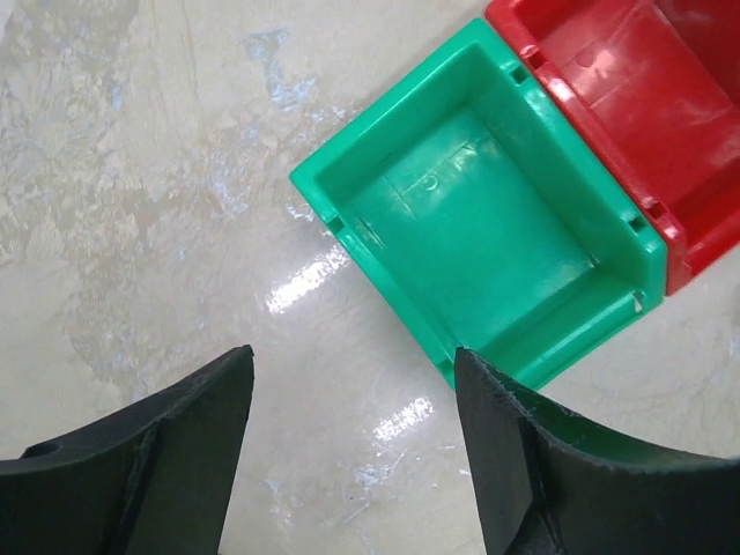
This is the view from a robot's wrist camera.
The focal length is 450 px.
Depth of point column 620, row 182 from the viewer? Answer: 21 centimeters
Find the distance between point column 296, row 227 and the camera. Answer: 30 centimeters
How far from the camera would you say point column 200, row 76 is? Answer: 30 centimeters
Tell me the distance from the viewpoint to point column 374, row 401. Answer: 31 centimeters
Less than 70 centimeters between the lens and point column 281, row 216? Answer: yes
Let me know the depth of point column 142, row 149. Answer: 31 centimeters
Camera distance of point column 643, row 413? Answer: 29 centimeters
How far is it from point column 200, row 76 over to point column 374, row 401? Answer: 25 centimeters
